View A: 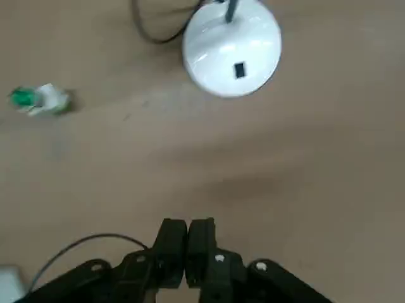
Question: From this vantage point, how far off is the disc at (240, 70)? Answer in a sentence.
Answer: The depth of the disc at (240, 70) is 13.5 in.

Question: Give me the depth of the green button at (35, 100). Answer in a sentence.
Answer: The green button at (35, 100) has a depth from the camera of 11.9 in.

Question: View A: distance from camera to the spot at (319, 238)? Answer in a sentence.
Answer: The photo places the spot at (319, 238) at a depth of 15.9 in.

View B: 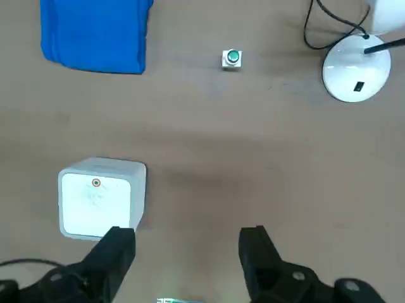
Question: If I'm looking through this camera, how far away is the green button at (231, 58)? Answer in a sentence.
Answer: The estimated depth of the green button at (231, 58) from the camera is 17.6 in.

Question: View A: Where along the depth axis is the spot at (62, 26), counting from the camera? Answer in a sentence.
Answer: Along the camera's viewing axis, the spot at (62, 26) is 13.9 in out.

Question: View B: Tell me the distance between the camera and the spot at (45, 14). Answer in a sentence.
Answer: The spot at (45, 14) is at a depth of 19.0 in.

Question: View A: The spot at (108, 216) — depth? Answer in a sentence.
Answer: From the lens, the spot at (108, 216) is about 15.8 in away.

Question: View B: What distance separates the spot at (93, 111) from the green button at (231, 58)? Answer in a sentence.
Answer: The segment joining the spot at (93, 111) and the green button at (231, 58) has a length of 12.9 in.

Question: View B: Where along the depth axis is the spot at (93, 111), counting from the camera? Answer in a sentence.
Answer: The photo places the spot at (93, 111) at a depth of 21.7 in.

